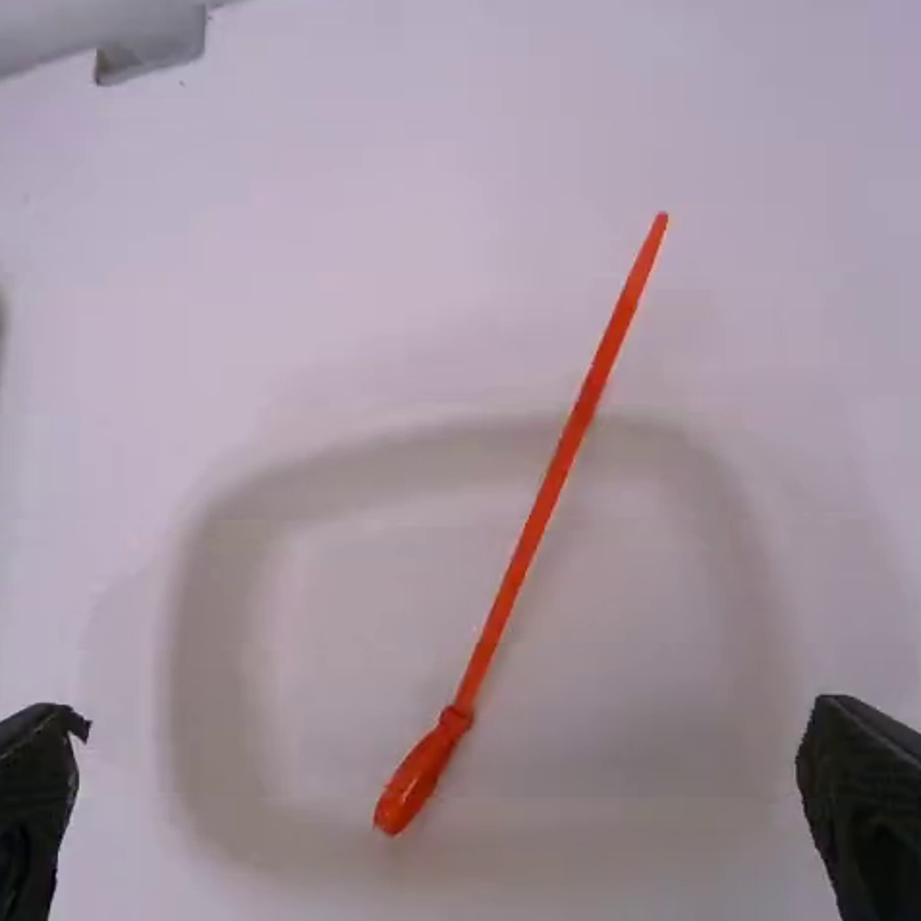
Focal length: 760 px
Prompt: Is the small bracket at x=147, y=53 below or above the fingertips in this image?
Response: In the image, the small bracket at x=147, y=53 is above the fingertips.

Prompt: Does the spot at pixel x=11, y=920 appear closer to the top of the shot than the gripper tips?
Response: No.

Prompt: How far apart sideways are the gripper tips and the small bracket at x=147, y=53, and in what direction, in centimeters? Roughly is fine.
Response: Approximately 16 centimeters to the left.

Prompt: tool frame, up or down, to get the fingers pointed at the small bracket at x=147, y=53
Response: The gripper should go up.

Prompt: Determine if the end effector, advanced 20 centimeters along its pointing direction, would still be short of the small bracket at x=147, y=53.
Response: Yes

